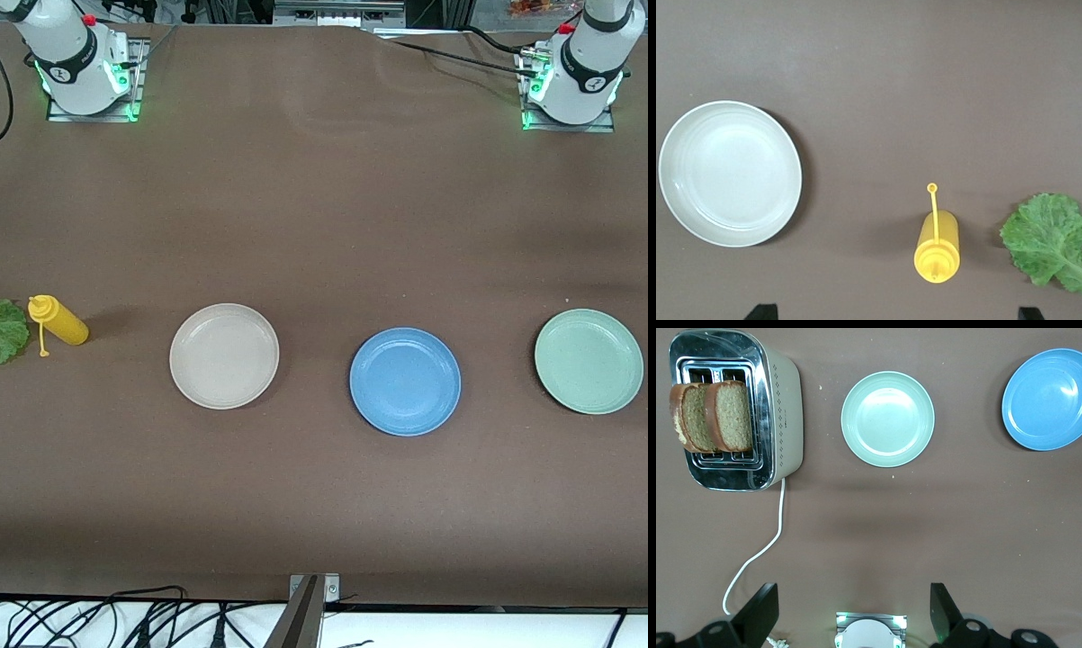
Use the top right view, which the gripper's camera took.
From the end effector fingertips to the bottle near (934, 245) it is 258 mm.
